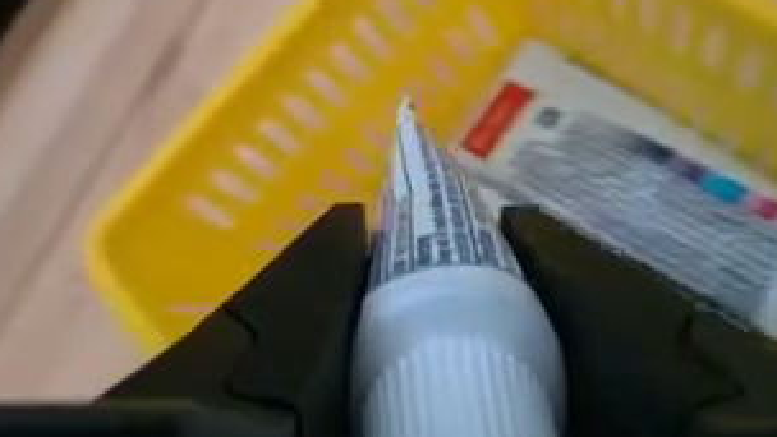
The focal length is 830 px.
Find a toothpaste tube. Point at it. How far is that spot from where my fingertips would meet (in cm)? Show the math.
Where the fingertips would meet: at (439, 249), depth ≈ 11.0 cm
Toothpaste tube: at (438, 307), depth ≈ 7.9 cm
Ahead = object depth - fingertip depth = 7.9 - 11.0 = -3.1 cm
Right of the fingertips ≈ -0.3 cm
Down from the fingertips ≈ 0.0 cm
Straight-line distance = √(ahead² + right² + down²) = √((-3.1)² + (-0.3)² + 0.0²) = 3.1 cm
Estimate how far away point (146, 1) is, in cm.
25.5
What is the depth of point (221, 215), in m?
0.17
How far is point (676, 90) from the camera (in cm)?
16.3
